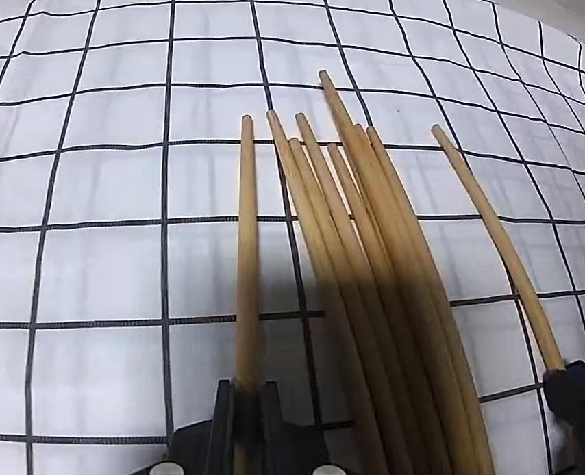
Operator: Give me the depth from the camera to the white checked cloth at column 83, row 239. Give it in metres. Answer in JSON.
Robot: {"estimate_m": 0.142}
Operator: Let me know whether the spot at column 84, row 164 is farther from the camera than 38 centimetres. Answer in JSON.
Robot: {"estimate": false}
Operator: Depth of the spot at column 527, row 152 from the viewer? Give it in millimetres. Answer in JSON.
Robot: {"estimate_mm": 218}
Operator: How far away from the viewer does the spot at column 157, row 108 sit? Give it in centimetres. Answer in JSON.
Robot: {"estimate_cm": 18.1}
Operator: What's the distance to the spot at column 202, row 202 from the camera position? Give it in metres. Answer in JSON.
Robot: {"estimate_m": 0.159}
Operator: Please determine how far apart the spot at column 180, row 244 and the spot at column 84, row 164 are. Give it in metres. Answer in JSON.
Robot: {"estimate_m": 0.058}
